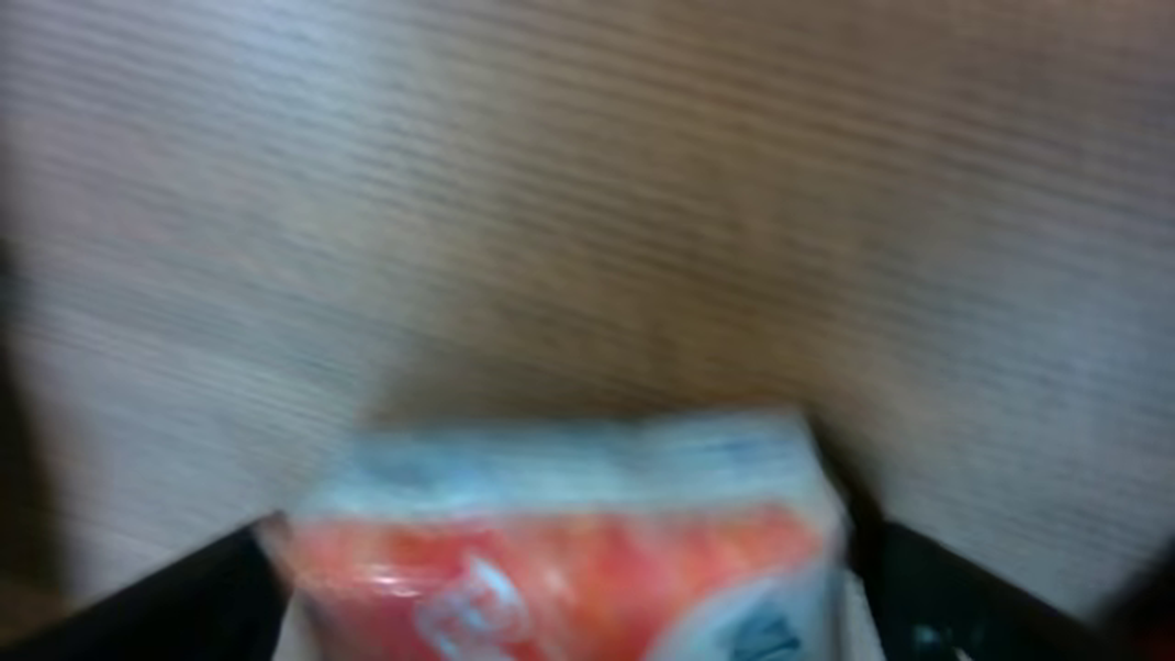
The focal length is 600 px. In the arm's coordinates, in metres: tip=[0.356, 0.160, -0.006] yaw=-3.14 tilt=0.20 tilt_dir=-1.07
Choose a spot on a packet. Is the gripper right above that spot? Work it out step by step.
Packet: at (560, 553)
Spot straight below the gripper: (580, 546)
Offset right in the image: about -0.001 m
Offset up in the image: about 0.013 m
Image right, in the arm's axes = (cos(yaw), sin(yaw)) = (cos(-3.14), sin(-3.14)) = (-1.000, -0.002)
Image up, in the arm's axes = (-sin(yaw), cos(yaw)) = (0.002, -1.000)
Move = offset right * image right + offset up * image up = -0.001 * (-1.000, -0.002) + 0.013 * (0.002, -1.000) = (0.001, -0.013) m
Target = tip + move = (0.356, 0.160) + (0.001, -0.013) = (0.357, 0.147) m
Length of the move = sqrt(0.001^2 + (-0.013)^2) = 0.013 m
Lined up (within 0.02 m)? 0.013 < 0.02, so yes
